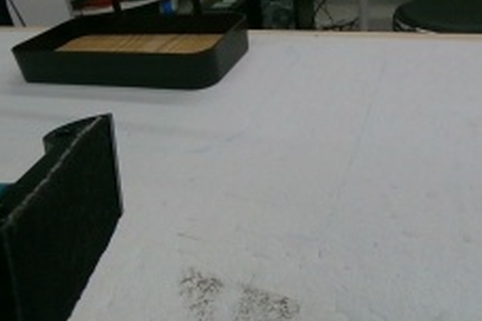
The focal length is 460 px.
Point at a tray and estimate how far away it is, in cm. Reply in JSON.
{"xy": [185, 56], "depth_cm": 34.5}
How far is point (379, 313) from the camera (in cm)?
16.7
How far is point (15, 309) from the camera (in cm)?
6.6
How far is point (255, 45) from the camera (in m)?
0.429
